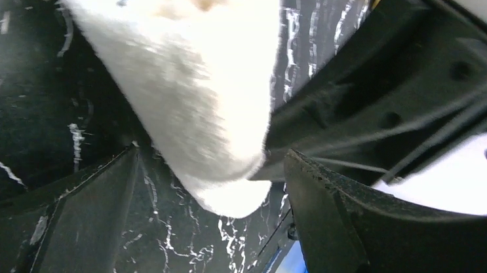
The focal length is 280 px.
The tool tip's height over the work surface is 3.8 cm.
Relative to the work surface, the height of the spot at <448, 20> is 11.7 cm.
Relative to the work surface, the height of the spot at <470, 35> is 12.7 cm.
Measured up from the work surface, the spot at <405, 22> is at 10.1 cm.
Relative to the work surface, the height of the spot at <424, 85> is 11.7 cm.
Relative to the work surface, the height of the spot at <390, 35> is 9.6 cm.
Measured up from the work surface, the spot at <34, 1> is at 0.0 cm.
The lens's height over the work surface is 11.7 cm.
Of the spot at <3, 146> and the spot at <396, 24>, the spot at <396, 24> is higher.
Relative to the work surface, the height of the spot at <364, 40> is 8.4 cm.
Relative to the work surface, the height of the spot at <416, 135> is 12.1 cm.
